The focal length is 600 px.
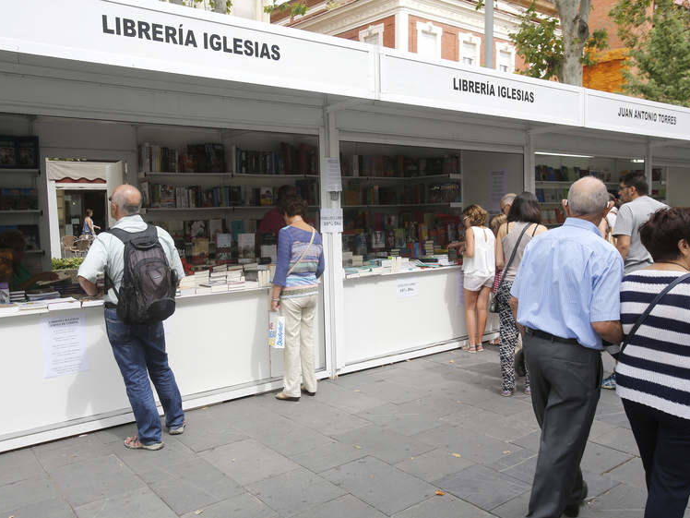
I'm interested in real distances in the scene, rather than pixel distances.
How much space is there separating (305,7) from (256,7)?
6016mm

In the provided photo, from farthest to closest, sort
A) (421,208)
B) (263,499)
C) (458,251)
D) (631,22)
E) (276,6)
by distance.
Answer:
(631,22), (276,6), (421,208), (458,251), (263,499)

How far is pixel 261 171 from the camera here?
24.1 feet

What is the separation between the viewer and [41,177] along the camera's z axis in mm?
6539

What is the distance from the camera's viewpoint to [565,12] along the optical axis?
38.5 feet

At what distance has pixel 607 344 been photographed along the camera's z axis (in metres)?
2.63

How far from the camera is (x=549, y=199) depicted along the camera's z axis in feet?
31.0

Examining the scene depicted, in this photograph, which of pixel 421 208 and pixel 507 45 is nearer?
pixel 421 208

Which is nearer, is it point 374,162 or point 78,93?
point 78,93

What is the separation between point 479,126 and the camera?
676cm

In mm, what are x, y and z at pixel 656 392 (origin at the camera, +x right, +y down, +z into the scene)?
(1223, 525, 2340)

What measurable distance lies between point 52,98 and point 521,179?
5.40 metres

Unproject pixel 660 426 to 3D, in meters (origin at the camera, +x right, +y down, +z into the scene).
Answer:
(1.28, 0.68, 2.42)

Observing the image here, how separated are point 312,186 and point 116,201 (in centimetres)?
361

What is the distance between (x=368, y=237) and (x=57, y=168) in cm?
387

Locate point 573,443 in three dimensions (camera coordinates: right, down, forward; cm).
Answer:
(103, 83, 269)

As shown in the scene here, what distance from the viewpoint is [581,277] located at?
8.59 ft

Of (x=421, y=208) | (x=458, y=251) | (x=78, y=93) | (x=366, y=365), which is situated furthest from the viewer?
(x=421, y=208)

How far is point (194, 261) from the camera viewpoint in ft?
22.9

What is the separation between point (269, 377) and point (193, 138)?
334 centimetres

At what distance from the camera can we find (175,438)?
4.21 m

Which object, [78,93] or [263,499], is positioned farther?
[78,93]

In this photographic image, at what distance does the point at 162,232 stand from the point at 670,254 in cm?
311
